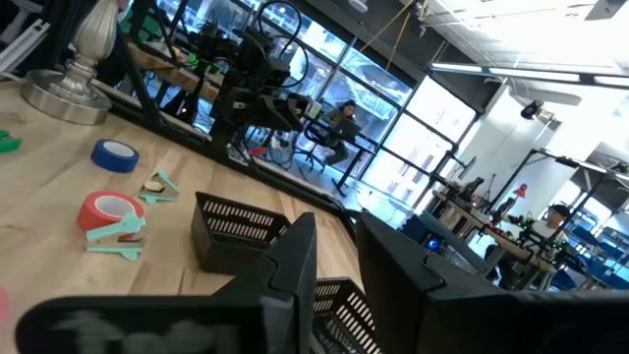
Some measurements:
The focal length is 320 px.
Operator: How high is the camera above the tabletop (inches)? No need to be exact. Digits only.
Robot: 10
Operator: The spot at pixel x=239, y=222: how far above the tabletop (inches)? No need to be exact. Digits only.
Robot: 1
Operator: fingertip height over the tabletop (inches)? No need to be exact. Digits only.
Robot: 8
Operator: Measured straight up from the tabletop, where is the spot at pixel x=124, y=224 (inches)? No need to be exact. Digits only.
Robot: 1
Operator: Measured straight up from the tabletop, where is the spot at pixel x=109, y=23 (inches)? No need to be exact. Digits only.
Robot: 7
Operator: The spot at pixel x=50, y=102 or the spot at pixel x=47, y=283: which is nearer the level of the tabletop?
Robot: spot at pixel x=47, y=283
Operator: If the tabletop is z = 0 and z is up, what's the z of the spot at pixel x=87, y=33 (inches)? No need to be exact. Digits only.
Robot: 6
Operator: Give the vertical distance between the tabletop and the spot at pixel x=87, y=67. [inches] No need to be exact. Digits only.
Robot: 3
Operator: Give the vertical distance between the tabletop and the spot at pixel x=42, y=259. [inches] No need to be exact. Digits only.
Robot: 0
